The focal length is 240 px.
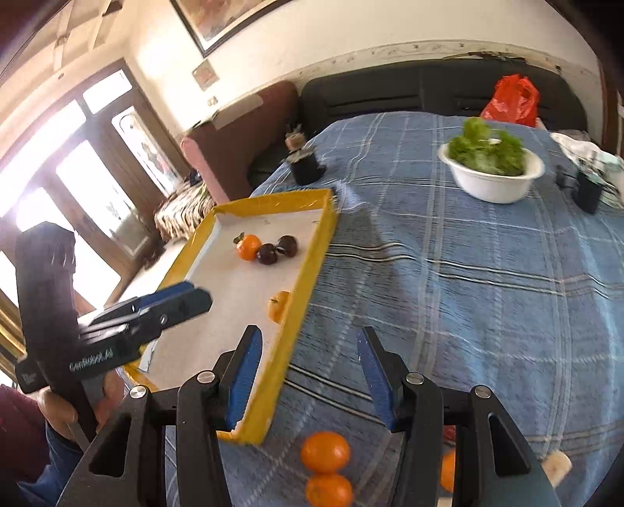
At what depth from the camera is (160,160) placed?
2469 millimetres

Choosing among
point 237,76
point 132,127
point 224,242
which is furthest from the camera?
point 132,127

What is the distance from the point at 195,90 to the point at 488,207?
9.271 feet

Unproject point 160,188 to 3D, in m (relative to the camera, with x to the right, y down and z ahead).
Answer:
(-1.922, -1.056, 2.561)

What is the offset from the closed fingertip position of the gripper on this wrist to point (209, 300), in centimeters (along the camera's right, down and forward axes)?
(-7.0, -1.5, 2.7)

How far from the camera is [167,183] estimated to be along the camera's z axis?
2645mm

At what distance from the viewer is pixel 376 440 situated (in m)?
0.146

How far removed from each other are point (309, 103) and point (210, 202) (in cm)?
100.3

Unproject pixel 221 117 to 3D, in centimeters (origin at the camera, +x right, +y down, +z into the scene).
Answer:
(-49.4, -87.3, 111.0)

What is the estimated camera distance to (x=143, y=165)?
2306 millimetres

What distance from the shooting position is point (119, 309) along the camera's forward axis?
0.159 m

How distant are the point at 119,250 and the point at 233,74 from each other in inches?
92.87

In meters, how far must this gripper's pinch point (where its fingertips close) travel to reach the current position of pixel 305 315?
0.123

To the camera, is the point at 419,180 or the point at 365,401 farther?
the point at 419,180

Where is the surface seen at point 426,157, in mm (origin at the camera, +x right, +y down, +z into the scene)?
(211, -198, 354)

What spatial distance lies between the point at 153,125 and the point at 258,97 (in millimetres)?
2085

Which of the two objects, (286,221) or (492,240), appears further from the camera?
(286,221)

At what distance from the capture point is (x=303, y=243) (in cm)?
32.2

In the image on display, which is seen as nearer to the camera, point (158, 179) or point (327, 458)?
point (327, 458)

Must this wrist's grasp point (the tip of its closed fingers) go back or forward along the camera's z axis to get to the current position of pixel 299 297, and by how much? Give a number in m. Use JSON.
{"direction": "forward", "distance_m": 0.101}

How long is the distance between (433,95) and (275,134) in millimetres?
1040

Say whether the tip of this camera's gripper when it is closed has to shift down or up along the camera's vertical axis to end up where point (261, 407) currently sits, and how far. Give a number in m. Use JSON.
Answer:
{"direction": "down", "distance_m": 0.078}

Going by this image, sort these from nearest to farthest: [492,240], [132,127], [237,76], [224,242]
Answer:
[492,240] → [224,242] → [237,76] → [132,127]

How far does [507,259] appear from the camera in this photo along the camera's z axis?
18.8cm

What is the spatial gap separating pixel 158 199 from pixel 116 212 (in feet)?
1.998

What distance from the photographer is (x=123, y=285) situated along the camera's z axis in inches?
93.16

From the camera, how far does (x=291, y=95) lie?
145.0 centimetres
